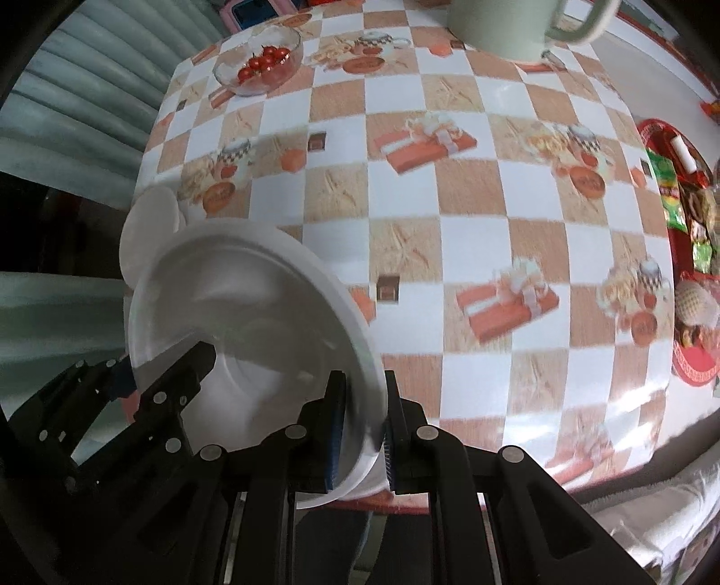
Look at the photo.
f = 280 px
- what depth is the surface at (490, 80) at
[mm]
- About 234mm.
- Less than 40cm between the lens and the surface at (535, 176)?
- Yes.
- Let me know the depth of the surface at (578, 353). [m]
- About 0.22m.
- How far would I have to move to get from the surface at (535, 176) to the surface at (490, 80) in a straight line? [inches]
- About 6in.
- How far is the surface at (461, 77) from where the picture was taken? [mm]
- About 241mm.
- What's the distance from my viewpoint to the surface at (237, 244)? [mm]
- About 109mm.
